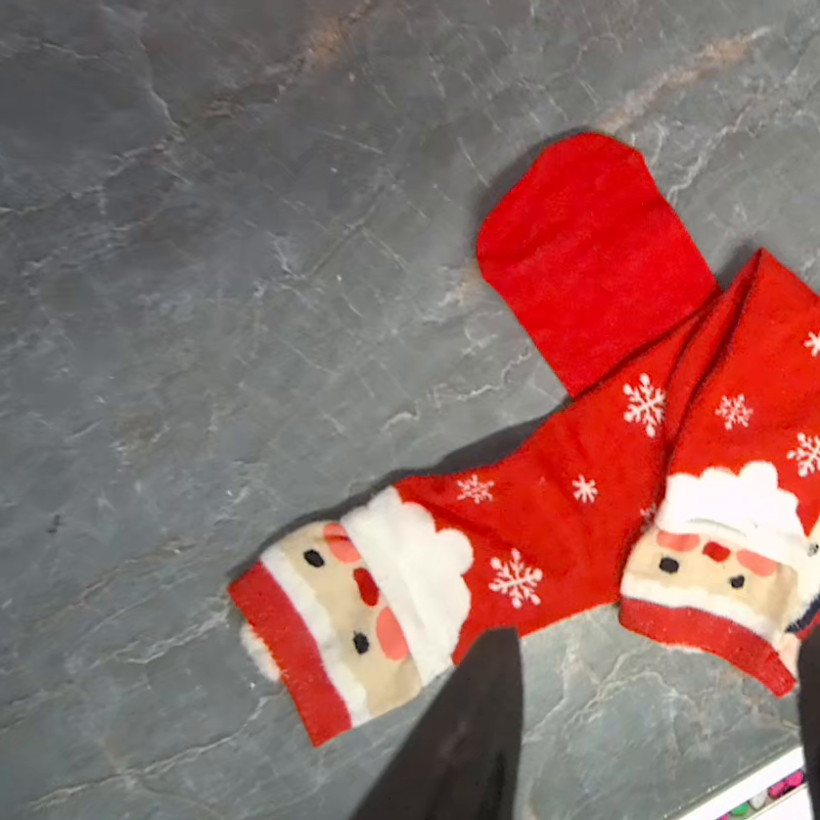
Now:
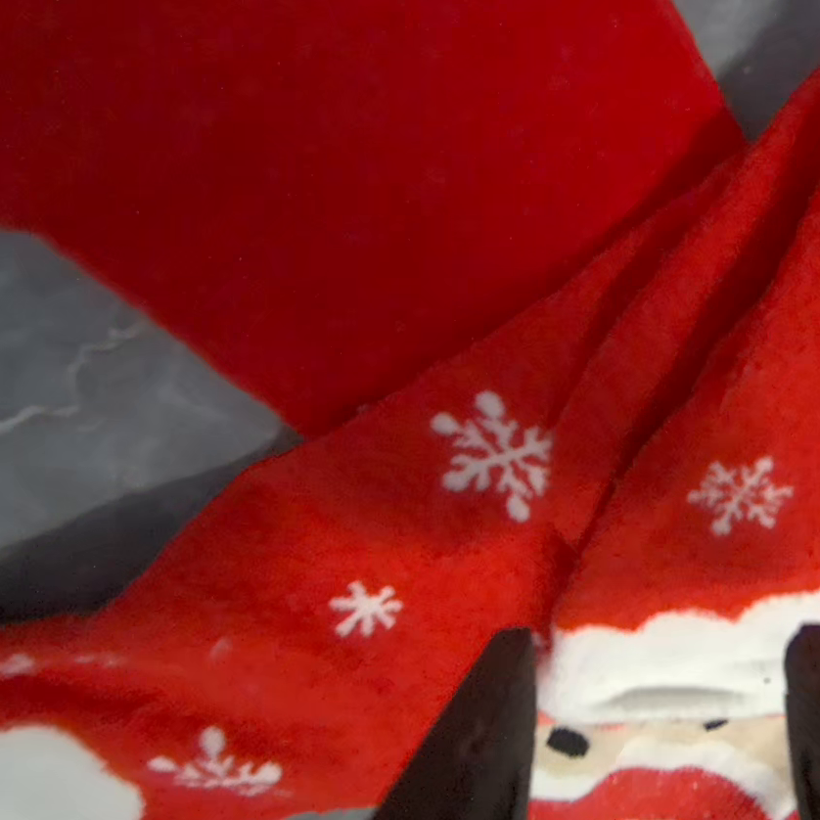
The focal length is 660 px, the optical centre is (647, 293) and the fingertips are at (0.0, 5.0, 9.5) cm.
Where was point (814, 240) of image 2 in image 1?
[746, 315]
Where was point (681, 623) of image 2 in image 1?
[716, 473]
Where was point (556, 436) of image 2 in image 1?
[666, 393]
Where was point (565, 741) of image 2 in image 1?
[668, 564]
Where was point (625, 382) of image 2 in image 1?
[691, 366]
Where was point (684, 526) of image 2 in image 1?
[715, 424]
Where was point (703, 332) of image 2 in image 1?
[715, 349]
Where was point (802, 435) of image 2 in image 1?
[753, 386]
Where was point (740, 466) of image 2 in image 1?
[732, 398]
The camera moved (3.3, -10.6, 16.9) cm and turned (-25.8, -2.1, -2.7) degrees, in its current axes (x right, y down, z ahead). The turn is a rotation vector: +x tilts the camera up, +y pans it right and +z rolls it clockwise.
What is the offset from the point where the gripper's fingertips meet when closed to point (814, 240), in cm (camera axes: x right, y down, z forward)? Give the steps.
Match in image 1: (746, 315)
Lens distortion: small
Without the rotation = (746, 315) rotated by (25.8, 2.1, 2.7) degrees = (788, 6)
Parallax in y = 6 - 240 = -234 px
Pixels from centre = 6 - 293 = -287 px
Depth = (focal length * move down - pixels from centre * move ahead) / parallax = (660 * (-10.6) - (-287) * 16.9) / (-234) = (-6996 - (-4850.3)) / (-234) = -2145.7 / (-234) = 9.2 cm
Right of the camera = (x - centre x) * depth / focal length = (814 - 647) * 9.2 / 660 = 2.3 cm
Down from the camera = (y - centre y) * depth / focal length = (240 - 293) * 9.2 / 660 = -0.7 cm
Offset = (right, down, depth) - fingertips = (2.3, -0.7, 9.2) - (0.0, 5.0, 9.5) = (2.3, -5.7, -0.3) cm
Would the fingertips close on that exact spot? no
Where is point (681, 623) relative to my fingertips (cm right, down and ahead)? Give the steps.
Match in image 1: (716, 473)
Lens distortion: small
Without the rotation = (716, 473) rotated by (25.8, 2.1, 2.7) degrees = (738, 174)
Parallax in y = 174 - 623 = -449 px
Pixels from centre = 174 - 293 = -119 px
Depth = (focal length * move down - pixels from centre * move ahead) / parallax = (660 * (-10.6) - (-119) * 16.9) / (-449) = (-6996 - (-2011.1)) / (-449) = -4984.9 / (-449) = 11.1 cm
Right of the camera: about 0.6 cm
Down from the camera: about 5.2 cm
Offset = (right, down, depth) - fingertips = (0.6, 5.2, 11.1) - (0.0, 5.0, 9.5) = (0.6, 0.2, 1.6) cm
Would the fingertips close on that exact spot? maybe
